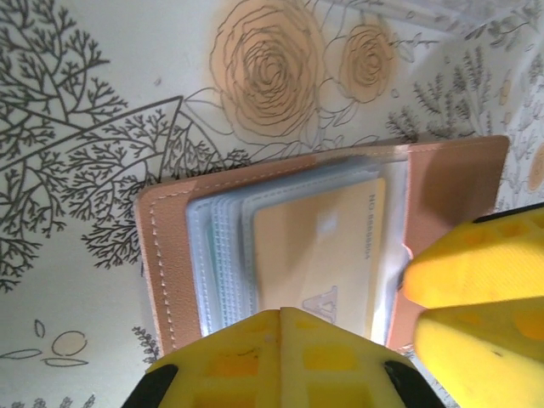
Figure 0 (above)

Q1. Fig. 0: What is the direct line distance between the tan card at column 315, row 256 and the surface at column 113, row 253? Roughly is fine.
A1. 0.06 m

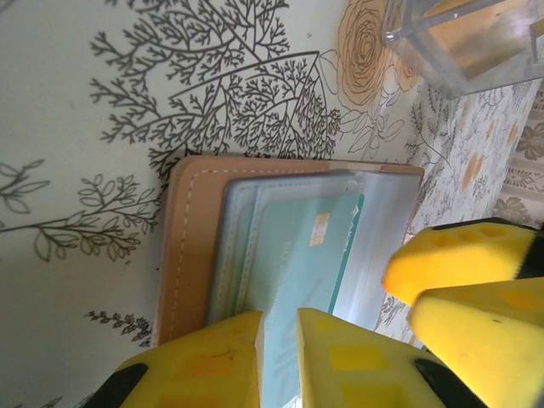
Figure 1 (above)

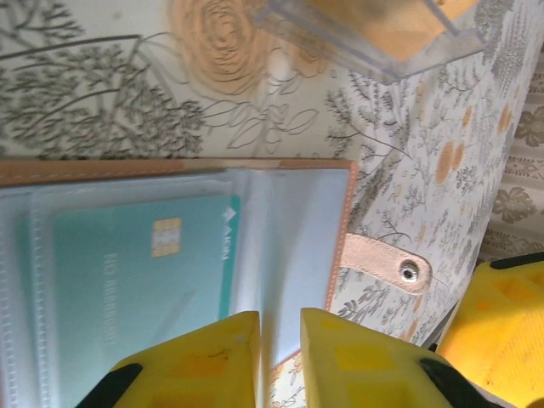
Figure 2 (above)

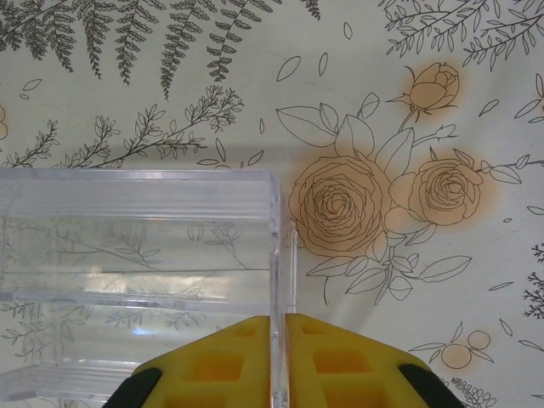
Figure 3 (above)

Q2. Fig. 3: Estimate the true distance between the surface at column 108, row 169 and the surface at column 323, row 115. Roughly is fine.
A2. 0.09 m

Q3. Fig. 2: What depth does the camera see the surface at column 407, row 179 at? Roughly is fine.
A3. 0.24 m

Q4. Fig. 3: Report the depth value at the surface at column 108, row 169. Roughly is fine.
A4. 0.14 m

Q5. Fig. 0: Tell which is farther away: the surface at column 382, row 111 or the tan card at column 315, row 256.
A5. the surface at column 382, row 111

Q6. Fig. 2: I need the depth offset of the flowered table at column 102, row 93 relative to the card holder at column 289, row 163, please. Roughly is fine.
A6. -0.06 m

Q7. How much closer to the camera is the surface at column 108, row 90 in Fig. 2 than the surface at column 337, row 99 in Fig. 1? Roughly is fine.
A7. 0.03 m

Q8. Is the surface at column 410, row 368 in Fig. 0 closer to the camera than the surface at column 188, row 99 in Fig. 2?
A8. yes

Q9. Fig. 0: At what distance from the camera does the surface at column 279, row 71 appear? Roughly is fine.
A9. 0.10 m

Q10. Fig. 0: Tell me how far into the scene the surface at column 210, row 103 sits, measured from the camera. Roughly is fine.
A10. 0.09 m

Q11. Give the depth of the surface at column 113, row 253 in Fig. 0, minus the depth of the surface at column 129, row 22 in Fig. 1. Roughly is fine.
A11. 0.03 m

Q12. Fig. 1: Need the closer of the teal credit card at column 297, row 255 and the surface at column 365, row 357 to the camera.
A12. the surface at column 365, row 357

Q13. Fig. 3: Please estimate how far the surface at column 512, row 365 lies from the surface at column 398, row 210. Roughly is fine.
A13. 0.08 m

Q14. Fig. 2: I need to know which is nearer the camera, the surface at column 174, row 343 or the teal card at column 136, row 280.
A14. the surface at column 174, row 343

